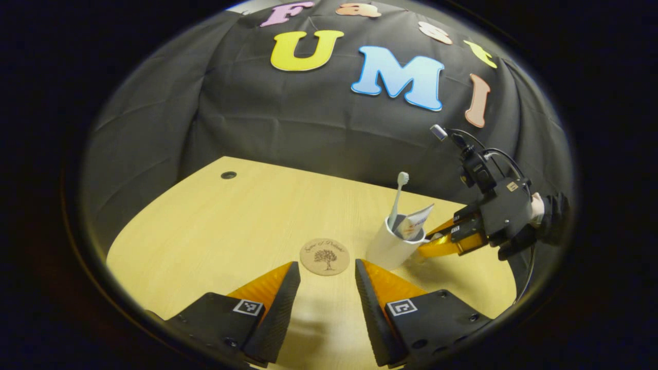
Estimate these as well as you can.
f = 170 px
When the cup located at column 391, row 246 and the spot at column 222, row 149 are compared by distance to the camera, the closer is the cup located at column 391, row 246.
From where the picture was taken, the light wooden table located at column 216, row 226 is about 312 mm away.
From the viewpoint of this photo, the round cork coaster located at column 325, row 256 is 305 mm away.
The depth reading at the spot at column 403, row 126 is 649 mm.
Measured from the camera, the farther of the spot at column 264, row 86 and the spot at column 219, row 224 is the spot at column 264, row 86.
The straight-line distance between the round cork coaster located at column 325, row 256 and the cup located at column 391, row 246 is 135 mm.
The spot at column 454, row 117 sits 558 mm from the camera.
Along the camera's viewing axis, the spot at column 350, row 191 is 583 mm out.
